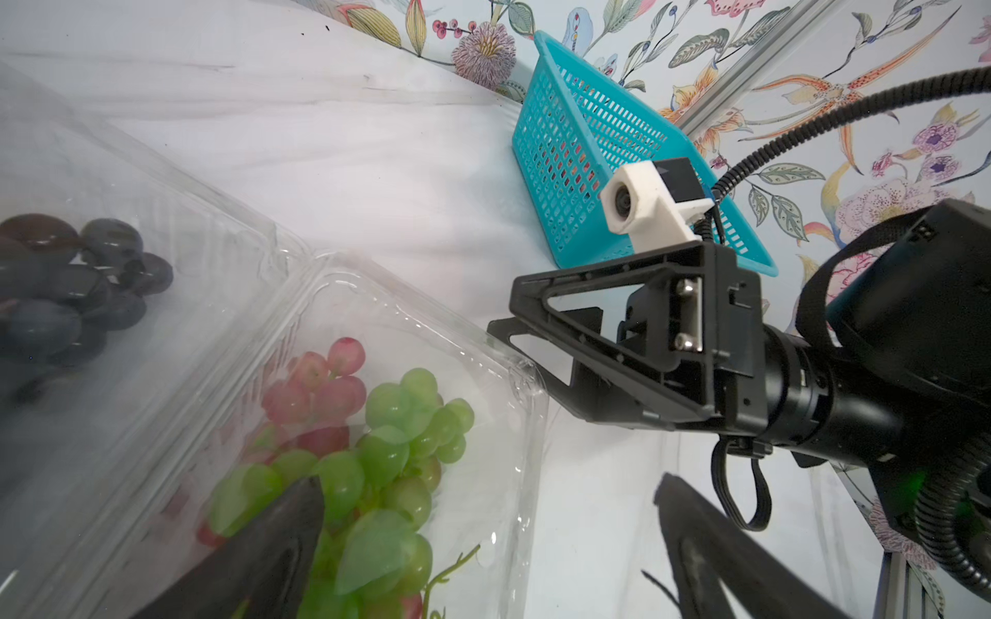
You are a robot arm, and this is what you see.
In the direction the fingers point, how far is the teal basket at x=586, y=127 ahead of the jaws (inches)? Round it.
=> Looks like 11 in.
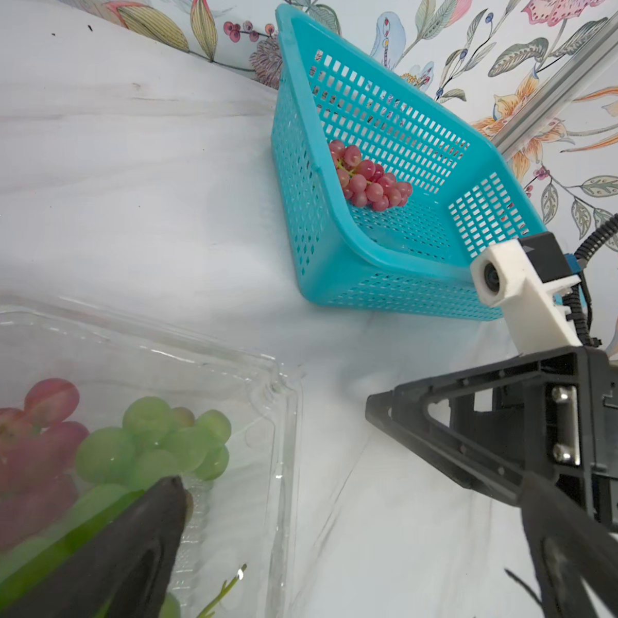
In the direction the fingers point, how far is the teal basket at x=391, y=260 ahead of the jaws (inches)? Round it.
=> Looks like 5 in.
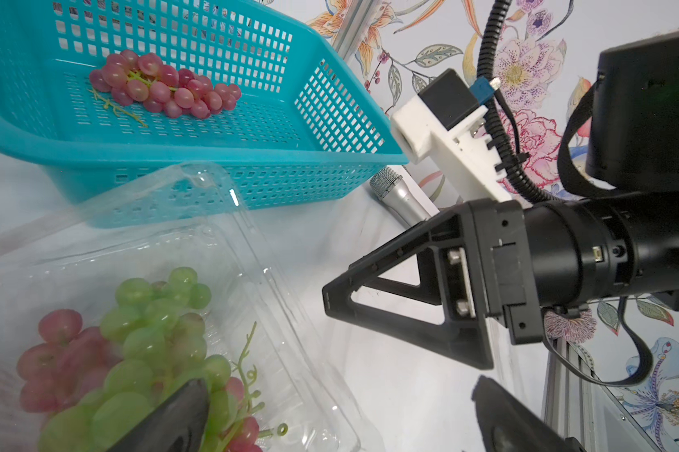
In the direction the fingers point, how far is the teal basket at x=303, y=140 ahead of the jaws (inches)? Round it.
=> Looks like 15 in.
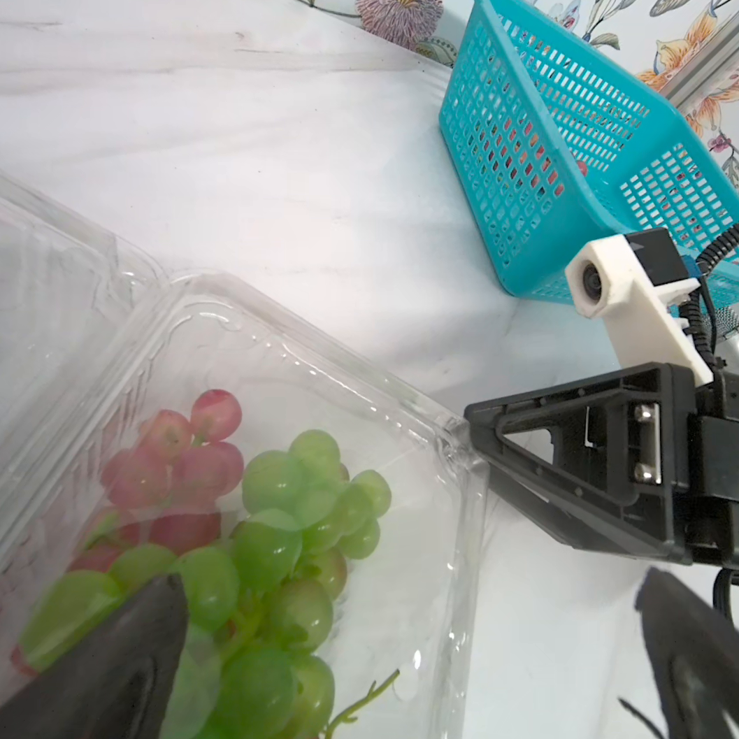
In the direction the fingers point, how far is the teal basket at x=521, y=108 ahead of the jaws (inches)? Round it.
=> Looks like 11 in.
